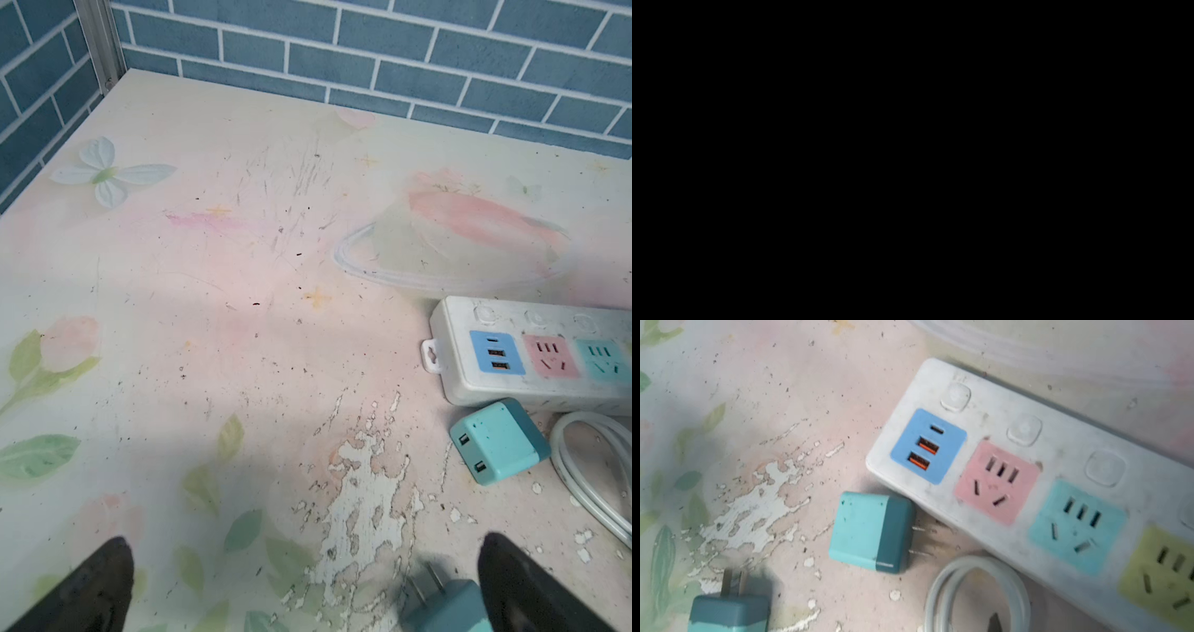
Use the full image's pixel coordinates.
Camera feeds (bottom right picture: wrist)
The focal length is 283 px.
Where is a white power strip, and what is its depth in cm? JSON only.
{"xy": [1065, 452], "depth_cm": 14.9}
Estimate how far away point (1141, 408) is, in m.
0.17
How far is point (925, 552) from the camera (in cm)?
18.2
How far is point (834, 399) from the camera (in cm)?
22.6
